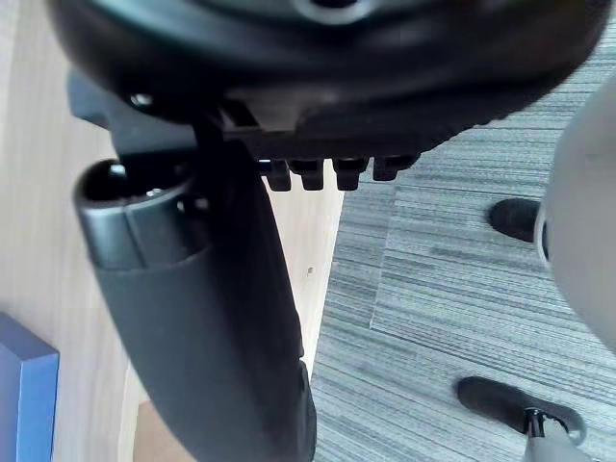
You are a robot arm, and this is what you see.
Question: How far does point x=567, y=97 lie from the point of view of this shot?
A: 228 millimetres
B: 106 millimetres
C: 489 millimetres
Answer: C

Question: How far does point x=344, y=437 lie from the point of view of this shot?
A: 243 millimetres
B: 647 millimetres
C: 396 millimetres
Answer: B

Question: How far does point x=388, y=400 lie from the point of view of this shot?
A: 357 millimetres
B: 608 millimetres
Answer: B

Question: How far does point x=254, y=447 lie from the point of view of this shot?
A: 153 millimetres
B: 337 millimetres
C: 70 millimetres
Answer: C

